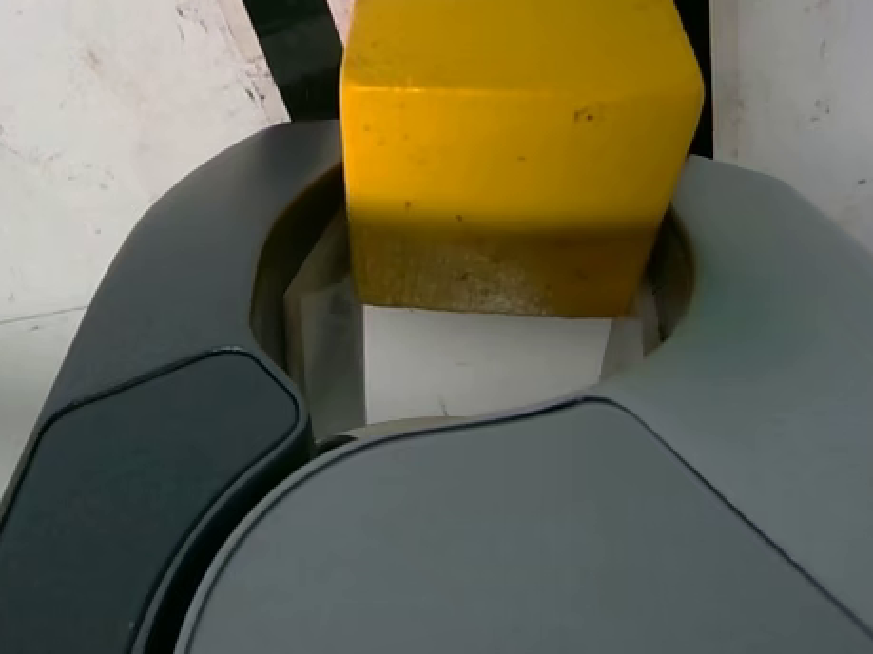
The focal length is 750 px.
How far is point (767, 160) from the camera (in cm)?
18.0
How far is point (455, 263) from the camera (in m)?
0.098
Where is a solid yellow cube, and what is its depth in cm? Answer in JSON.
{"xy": [476, 173], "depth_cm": 8.8}
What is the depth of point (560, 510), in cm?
5.7
